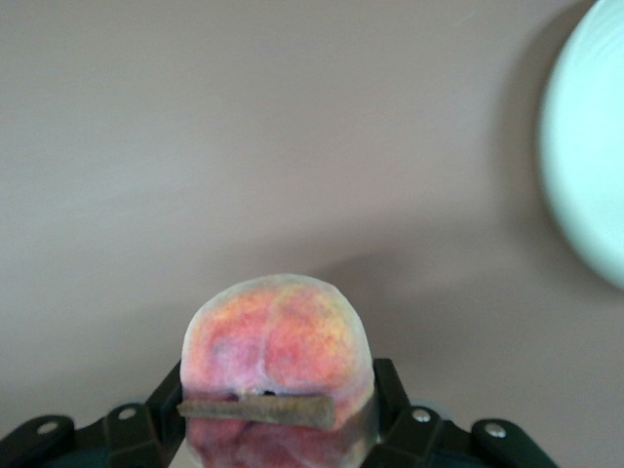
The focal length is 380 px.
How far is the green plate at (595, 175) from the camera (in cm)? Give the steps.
True size ≈ 15.8 cm
Opposite edges: (580, 21), (580, 256)
Apparent size = 256 - 21 = 235 px
Depth = focal length * true size / apparent size = 380 * 15.8 / 235 = 25.5 cm
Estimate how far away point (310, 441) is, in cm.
10.5
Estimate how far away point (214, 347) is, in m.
0.114
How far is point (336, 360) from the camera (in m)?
0.107
